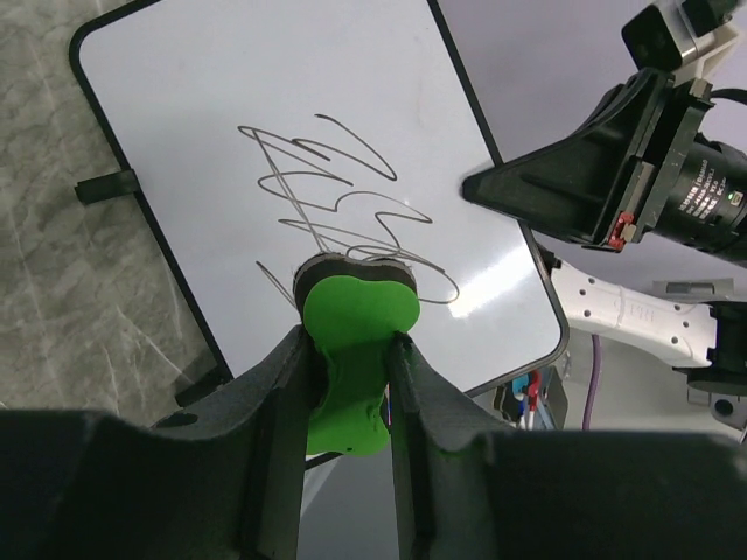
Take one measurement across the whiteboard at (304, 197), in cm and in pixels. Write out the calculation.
Actual span ~ 20.2 cm
Endpoints: (172, 254), (477, 124)
Span in the image = sqrt((477 - 172)**2 + (254 - 124)**2) = 332 px
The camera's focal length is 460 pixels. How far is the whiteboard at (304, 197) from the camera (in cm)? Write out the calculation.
Distance from the camera = focal length * actual span / span in the image = 460 * 20.2 / 332 = 28.0 cm
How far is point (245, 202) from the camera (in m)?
0.279
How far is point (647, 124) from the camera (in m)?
0.248
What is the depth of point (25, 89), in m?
0.250
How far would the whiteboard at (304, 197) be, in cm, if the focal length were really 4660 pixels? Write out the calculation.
Distance from the camera = focal length * actual span / span in the image = 4660 * 20.2 / 332 = 283.5 cm
